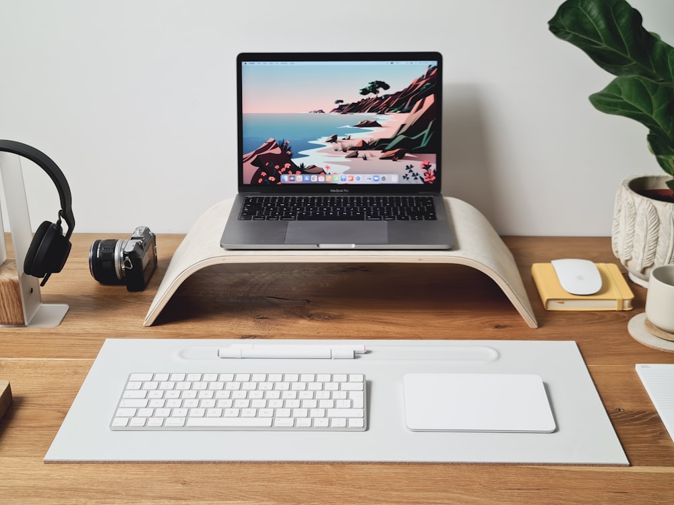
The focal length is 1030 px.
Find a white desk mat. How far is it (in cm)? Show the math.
Location: (384, 407)
Opposite edges: (69, 411), (602, 407)
Apparent span = sqrt((602 - 69)^2 + (411 - 407)^2) = 533 px
Real span ≈ 59.8 cm
Depth = focal length * real span / apparent span = 1030 * 59.8 / 533 = 115.6 cm
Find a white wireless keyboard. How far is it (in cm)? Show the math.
Location: (241, 401)
Opposite edges: (118, 403), (366, 401)
Apparent span = sqrt((366 - 118)^2 + (403 - 401)^2) = 248 px
Real span ≈ 28.2 cm
Depth = focal length * real span / apparent span = 1030 * 28.2 / 248 = 117.1 cm
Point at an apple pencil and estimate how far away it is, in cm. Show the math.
Location: (292, 351)
Opposite edges: (218, 351), (364, 352)
Apparent span = sqrt((364 - 218)^2 + (352 - 351)^2) = 146 px
Real span ≈ 17.9 cm
Depth = focal length * real span / apparent span = 1030 * 17.9 / 146 = 126.3 cm
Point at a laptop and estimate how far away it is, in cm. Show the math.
Location: (340, 153)
Opposite edges: (238, 165), (441, 139)
Apparent span = sqrt((441 - 238)^2 + (165 - 139)^2) = 205 px
Real span ≈ 28.2 cm
Depth = focal length * real span / apparent span = 1030 * 28.2 / 205 = 141.7 cm
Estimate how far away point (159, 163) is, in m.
1.576
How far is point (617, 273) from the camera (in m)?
1.412
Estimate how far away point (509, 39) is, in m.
1.470
